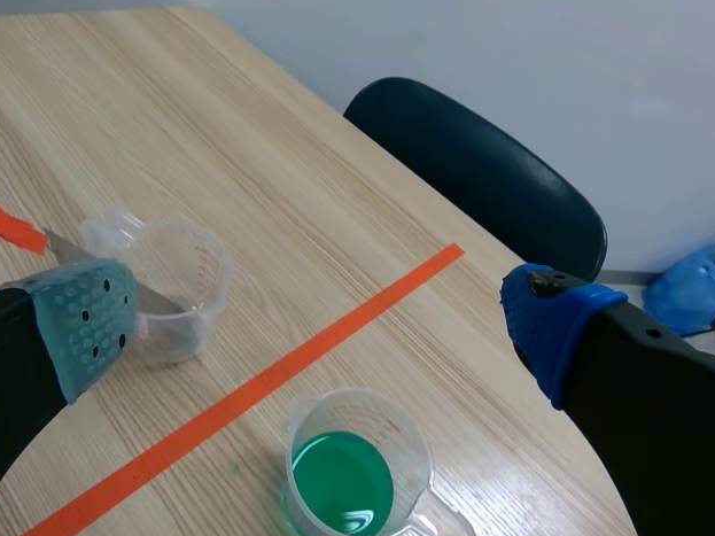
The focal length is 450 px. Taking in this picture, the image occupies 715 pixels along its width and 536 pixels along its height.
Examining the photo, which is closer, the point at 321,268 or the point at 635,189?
the point at 321,268

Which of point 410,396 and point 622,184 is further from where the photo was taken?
point 622,184

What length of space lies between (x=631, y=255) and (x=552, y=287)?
5.858 ft

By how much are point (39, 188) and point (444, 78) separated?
809mm

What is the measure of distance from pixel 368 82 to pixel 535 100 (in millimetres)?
412

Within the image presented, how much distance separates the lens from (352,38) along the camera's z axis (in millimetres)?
882

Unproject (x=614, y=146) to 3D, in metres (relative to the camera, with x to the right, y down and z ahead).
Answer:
(0.698, -0.330, 1.202)

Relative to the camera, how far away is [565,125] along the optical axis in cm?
112.8

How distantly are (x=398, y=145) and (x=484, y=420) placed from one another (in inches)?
16.57

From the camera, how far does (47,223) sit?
1.412ft

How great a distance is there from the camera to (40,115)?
1.710 ft

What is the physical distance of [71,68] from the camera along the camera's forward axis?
0.593 metres

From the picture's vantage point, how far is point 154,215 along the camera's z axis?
0.473 meters

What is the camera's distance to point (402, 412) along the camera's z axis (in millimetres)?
306

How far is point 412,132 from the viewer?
66.7 cm

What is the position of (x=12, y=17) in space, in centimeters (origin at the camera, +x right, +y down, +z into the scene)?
(-48.6, -35.3, 62.8)

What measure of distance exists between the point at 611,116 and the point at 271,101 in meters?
0.905

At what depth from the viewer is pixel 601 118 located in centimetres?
112.5

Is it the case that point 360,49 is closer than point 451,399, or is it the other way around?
point 451,399

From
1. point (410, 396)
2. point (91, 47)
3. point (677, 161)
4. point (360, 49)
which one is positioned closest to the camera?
point (410, 396)

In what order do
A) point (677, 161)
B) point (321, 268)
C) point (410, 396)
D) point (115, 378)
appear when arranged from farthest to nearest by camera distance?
point (677, 161) → point (321, 268) → point (410, 396) → point (115, 378)

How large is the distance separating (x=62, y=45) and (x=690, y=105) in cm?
136.6

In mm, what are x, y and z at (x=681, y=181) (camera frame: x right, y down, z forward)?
(986, -262, 1344)
